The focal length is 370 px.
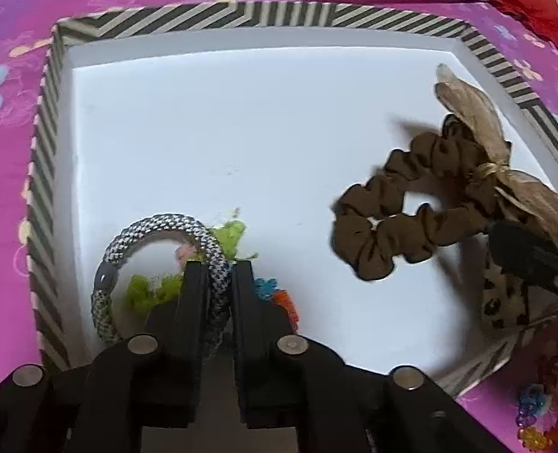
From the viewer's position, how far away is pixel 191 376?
7.4 centimetres

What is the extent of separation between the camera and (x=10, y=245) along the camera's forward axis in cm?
13.2

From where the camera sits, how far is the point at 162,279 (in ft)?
0.456

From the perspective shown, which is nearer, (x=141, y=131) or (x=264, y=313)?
(x=264, y=313)

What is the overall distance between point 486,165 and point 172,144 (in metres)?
0.153

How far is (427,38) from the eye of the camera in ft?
0.890

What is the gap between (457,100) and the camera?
0.544ft

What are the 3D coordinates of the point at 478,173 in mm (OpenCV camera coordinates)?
(95, -22, 157)

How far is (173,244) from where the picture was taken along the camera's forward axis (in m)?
0.150

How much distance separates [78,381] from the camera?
0.068 m

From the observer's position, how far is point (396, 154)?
175 mm

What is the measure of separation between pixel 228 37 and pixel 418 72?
0.150 m

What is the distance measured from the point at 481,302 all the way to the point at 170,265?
154 mm

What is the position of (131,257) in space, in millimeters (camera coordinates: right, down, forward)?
(-59, 14, 142)

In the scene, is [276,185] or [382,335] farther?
[276,185]

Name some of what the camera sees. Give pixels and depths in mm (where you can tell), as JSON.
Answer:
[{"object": "striped tray", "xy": [270, 15], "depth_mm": 208}, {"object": "bead bracelets", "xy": [552, 401]}, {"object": "grey woven bracelet", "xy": [155, 255]}]

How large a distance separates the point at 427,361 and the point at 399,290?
1.42 inches

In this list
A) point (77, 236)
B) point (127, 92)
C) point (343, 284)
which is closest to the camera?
point (77, 236)
